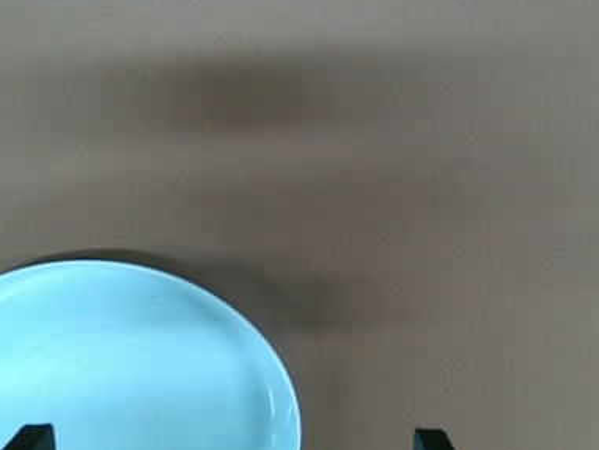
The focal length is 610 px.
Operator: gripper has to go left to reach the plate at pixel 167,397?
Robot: Yes
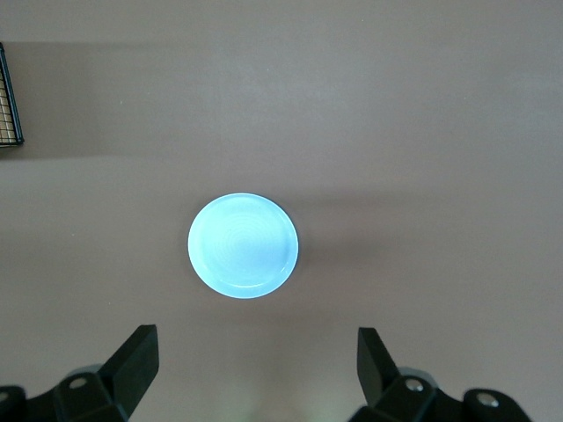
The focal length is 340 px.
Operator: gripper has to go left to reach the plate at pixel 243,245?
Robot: Yes
